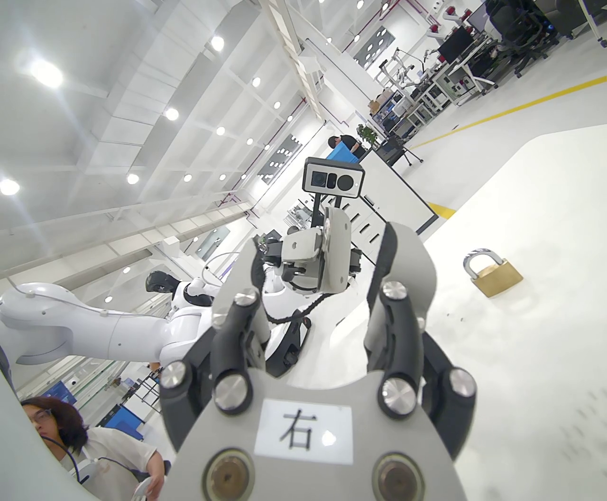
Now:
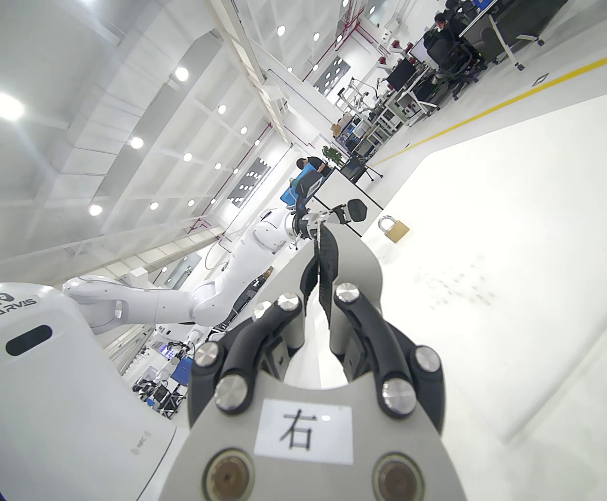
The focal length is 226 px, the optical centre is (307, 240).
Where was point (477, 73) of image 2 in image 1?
[546, 48]
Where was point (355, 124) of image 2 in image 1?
[396, 101]
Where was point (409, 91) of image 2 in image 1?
[464, 64]
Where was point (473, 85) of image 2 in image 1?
[542, 61]
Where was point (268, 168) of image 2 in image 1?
[299, 146]
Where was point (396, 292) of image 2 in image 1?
[509, 437]
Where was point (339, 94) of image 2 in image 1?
[381, 66]
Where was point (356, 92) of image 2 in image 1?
[400, 65]
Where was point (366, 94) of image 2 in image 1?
[411, 67]
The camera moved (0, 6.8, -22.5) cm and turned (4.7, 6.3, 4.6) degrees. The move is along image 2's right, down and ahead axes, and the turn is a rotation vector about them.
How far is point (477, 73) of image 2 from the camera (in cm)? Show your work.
Same point in image 1: (546, 48)
Lens distortion: too large to triangulate
Estimated depth: about 334.1 cm
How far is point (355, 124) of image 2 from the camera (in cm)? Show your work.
Same point in image 1: (396, 101)
Lens distortion: small
Corrected for the turn = (396, 101) rotated by (-4.7, -6.3, -4.6) degrees = (355, 124)
Parallax in x = 355 - 355 = 0 px, too small to triangulate
Estimated depth: about 593.1 cm
